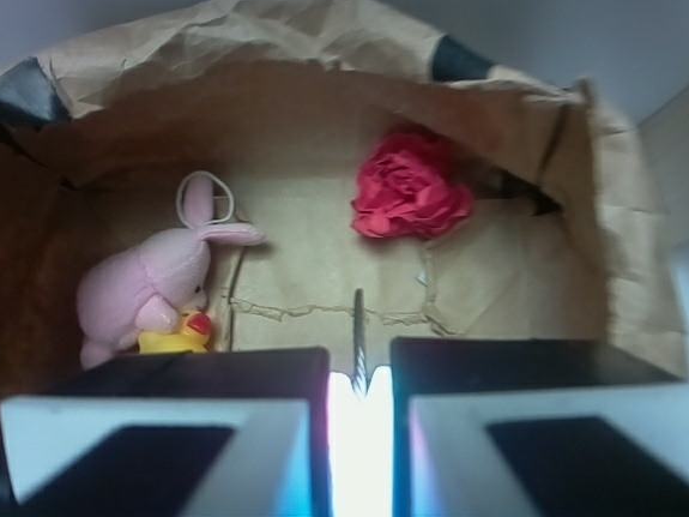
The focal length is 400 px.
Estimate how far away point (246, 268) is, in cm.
20.4
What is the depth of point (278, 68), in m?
0.15
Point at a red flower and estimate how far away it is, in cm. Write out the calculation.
Position in the image: (411, 187)
Opposite edges: (359, 184), (464, 186)
Apparent size = sqrt((464 - 359)^2 + (186 - 184)^2) = 105 px
Real size ≈ 5.1 cm
Distance = focal length * real size / apparent size = 400 * 5.1 / 105 = 19.4 cm
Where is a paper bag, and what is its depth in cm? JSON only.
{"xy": [306, 31], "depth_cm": 14.0}
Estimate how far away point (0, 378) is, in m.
0.17
